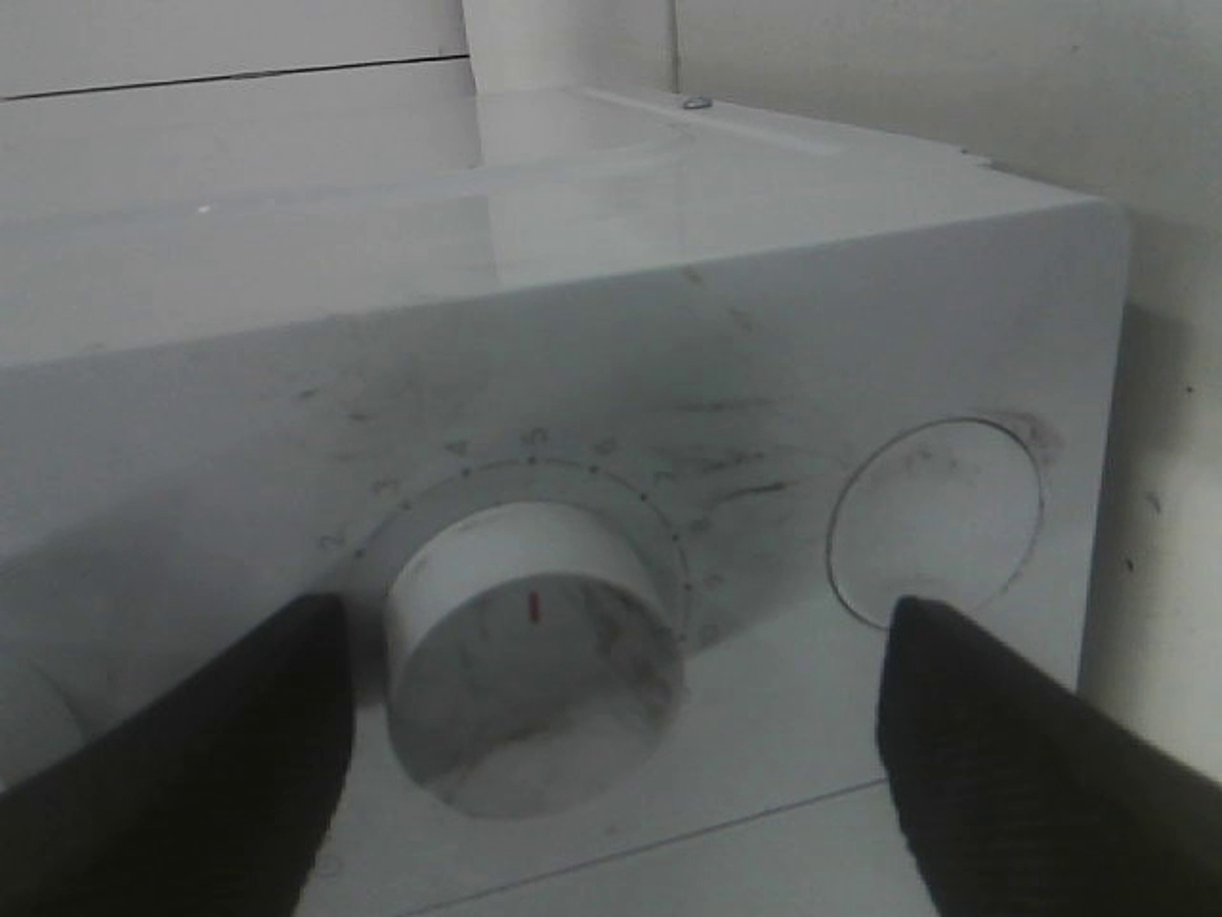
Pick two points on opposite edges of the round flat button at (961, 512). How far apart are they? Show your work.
Actual size: about 3.4 cm
Opposite edges: (830, 545), (1040, 493)
Size in pixels = sqrt((1040 - 830)^2 + (545 - 493)^2) = 216 px
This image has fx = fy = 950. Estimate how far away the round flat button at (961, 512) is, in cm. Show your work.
Distance = focal length * actual size / size in pixels = 950 * 3.4 / 216 = 15.0 cm
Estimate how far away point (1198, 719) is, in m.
0.163
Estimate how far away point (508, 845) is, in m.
0.144
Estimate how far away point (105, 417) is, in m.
0.107
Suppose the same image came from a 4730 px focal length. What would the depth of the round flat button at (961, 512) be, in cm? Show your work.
Distance = focal length * actual size / size in pixels = 4730 * 3.4 / 216 = 74.5 cm
